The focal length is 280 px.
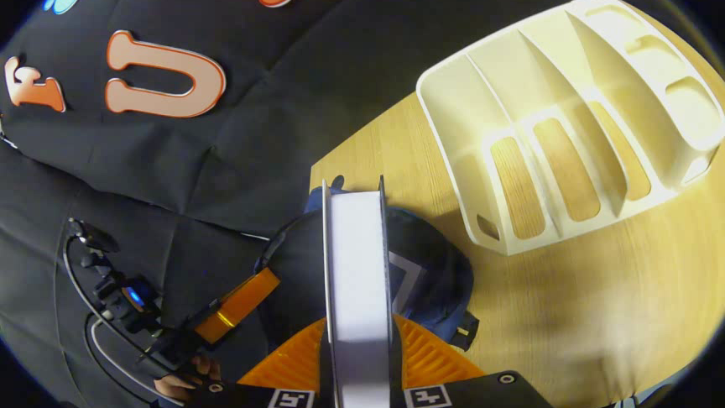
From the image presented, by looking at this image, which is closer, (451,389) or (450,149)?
(451,389)

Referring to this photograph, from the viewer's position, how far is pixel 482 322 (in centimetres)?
33.9

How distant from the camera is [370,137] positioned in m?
0.686

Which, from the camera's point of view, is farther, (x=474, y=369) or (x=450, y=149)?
(x=450, y=149)

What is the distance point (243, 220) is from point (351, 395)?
914 mm

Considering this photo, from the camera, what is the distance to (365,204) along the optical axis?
0.456 ft

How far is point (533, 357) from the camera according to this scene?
0.845 ft

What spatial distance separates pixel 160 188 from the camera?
0.675m

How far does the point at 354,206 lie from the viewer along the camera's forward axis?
13.9 cm

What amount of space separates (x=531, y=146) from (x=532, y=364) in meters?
0.367

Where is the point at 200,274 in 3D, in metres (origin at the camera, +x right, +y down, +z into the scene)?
(-0.567, 0.282, 0.792)

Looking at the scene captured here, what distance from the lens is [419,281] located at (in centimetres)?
41.4

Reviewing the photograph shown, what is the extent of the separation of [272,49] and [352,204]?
17.55 inches

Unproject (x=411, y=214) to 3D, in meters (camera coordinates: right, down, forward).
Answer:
(0.082, 0.020, 0.444)

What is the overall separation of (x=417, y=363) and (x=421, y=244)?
34.5 cm

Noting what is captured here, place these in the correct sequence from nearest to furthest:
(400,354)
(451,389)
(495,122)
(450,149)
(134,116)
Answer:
(451,389)
(400,354)
(450,149)
(495,122)
(134,116)

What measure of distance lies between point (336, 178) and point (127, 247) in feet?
2.380

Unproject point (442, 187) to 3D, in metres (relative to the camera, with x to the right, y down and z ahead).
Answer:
(0.147, -0.034, 0.476)

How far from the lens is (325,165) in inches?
32.09

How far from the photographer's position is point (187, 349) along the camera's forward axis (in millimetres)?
182

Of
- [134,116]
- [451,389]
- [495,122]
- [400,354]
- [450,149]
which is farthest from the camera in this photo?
[134,116]

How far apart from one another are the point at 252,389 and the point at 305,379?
0.074ft

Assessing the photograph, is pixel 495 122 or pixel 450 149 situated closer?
pixel 450 149
